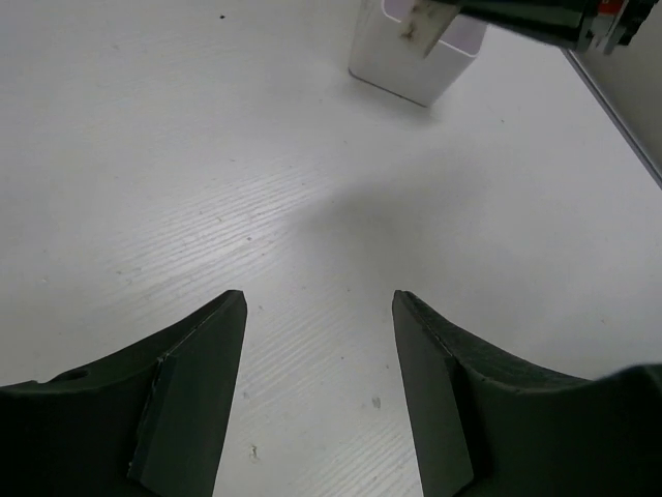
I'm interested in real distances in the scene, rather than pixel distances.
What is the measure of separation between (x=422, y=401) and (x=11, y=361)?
23.5 cm

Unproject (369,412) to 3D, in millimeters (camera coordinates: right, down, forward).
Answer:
(25, 111, 283)

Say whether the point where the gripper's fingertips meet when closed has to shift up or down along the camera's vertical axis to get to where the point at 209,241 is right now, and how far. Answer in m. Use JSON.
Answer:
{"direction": "up", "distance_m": 0.025}

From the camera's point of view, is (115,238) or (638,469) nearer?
(638,469)

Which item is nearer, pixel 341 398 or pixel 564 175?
pixel 341 398

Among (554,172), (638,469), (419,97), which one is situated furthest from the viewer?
(554,172)

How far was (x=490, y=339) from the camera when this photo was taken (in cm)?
33.9

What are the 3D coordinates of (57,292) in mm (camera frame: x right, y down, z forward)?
(-166, 23, 240)

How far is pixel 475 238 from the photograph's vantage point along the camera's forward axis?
36.8cm

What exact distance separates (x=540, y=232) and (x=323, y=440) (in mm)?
291

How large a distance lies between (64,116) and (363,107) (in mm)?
236

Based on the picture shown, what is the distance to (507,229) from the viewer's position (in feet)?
1.267

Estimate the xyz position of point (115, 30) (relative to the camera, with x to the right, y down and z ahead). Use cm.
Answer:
(-16.8, -17.2, 30.8)

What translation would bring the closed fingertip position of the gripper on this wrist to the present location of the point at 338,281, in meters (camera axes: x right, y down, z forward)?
(0.009, 0.004, 0.157)

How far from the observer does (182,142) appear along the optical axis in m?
0.298

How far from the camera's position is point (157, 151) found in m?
0.289

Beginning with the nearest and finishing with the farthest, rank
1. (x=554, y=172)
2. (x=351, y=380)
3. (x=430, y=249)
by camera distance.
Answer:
(x=351, y=380), (x=430, y=249), (x=554, y=172)

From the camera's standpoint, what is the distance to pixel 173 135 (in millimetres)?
297

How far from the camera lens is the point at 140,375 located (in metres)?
0.073

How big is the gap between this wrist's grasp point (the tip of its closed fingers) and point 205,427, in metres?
0.060

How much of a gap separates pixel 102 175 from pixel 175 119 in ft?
0.223

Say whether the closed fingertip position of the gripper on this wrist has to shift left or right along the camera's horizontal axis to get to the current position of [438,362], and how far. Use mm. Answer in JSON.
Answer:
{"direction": "right", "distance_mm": 28}

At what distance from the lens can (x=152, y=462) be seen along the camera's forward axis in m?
0.074

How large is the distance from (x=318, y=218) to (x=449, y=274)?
123mm

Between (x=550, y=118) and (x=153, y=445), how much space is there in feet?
1.717

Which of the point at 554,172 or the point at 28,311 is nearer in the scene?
the point at 28,311

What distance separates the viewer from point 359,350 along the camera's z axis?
0.295 metres
